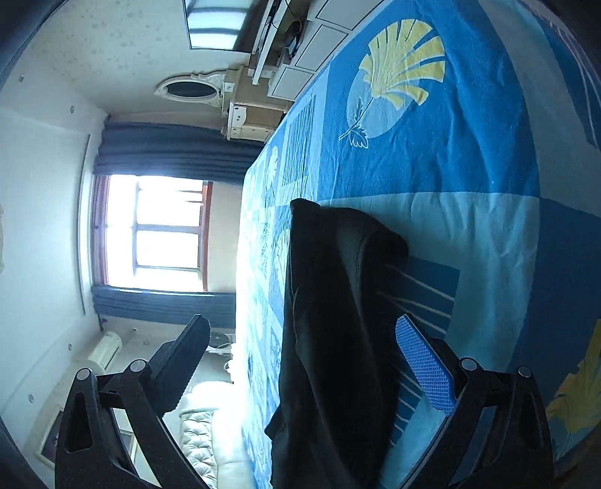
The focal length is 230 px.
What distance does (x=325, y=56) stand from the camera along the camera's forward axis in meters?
1.015

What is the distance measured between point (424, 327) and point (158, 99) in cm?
338.9

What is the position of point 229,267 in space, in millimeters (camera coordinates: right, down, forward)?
(-1076, 224, 3193)

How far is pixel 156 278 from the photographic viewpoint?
2.937 m

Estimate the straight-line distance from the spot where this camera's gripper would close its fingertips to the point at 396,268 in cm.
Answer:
6.8

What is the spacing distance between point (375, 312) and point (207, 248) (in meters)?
3.230

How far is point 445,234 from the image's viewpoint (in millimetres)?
110

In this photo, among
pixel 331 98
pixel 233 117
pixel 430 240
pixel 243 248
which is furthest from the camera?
pixel 233 117

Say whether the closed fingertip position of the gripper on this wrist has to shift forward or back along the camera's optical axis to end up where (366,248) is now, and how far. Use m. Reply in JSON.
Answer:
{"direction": "forward", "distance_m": 0.028}

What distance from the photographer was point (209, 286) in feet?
10.270

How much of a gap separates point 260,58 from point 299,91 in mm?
449

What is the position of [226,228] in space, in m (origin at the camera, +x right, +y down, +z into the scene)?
(-1.099, -0.321, 3.103)

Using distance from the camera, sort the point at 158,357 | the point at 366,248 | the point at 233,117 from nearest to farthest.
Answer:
the point at 158,357
the point at 366,248
the point at 233,117

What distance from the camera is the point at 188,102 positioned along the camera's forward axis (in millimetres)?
2155

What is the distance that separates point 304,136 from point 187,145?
3.011m

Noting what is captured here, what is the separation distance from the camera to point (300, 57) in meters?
1.054

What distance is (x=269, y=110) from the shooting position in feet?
7.455

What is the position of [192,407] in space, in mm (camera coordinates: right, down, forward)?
(-1007, 1393, 1533)

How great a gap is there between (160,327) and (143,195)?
201.3 centimetres

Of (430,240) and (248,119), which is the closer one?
(430,240)

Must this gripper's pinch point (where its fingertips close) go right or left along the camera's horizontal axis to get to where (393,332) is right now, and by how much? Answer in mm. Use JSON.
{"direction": "right", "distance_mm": 60}

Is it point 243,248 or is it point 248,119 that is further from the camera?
point 248,119

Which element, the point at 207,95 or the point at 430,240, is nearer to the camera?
the point at 430,240

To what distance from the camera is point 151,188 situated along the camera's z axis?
2744 millimetres

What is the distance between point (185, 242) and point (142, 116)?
2086 mm

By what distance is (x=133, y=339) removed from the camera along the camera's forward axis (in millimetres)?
2626

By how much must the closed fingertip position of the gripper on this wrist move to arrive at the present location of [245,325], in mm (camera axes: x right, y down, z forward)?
(-284, 318, 918)
